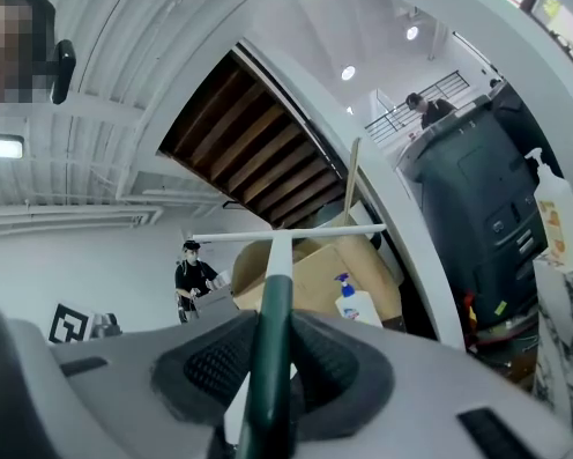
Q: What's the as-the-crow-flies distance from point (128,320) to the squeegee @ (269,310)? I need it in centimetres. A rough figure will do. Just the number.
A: 260
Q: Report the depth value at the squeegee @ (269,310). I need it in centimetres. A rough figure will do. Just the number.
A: 11
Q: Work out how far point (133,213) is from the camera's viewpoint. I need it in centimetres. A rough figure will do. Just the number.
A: 188
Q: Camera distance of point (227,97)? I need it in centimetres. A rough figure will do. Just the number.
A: 134
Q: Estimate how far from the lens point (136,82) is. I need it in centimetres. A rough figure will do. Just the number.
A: 87
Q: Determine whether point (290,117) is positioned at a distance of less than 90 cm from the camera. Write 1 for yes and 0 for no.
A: 0
